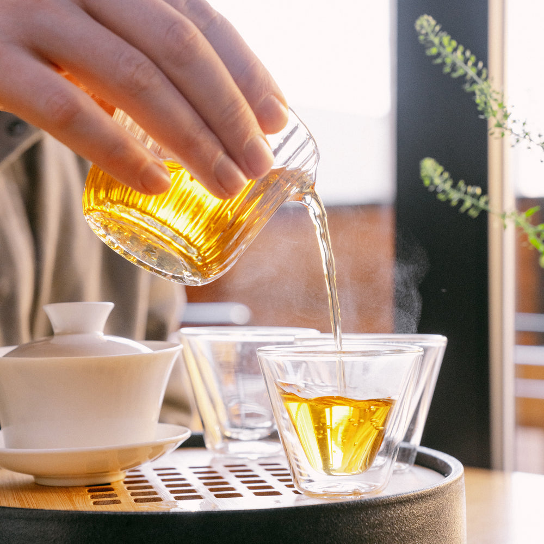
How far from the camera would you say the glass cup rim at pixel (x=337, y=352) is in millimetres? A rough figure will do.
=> 447 mm
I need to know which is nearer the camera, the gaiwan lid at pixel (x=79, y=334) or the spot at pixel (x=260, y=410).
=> The gaiwan lid at pixel (x=79, y=334)
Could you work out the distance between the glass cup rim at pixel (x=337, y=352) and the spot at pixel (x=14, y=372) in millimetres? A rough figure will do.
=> 144 mm
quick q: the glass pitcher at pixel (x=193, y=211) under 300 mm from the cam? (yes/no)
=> No
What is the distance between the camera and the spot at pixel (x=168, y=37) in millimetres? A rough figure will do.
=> 415 mm
